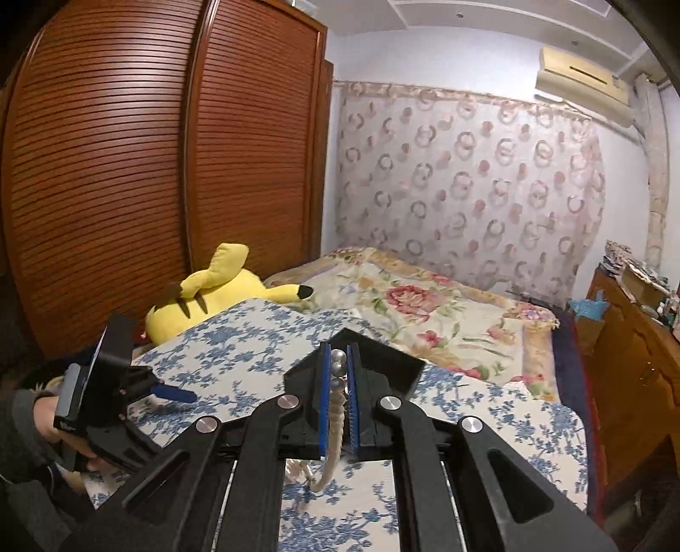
How far back from the lens is pixel <506, 322>? Estimated at 39.7 inches.
Report the depth value at pixel <377, 85>. Estimated at 68.2 inches.
Need depth of pixel <228, 251> from the camera. Pixel <228, 251> sits about 27.3 inches away.
What depth does the camera see pixel <385, 65> at? Roughly 64.3 inches from the viewpoint.
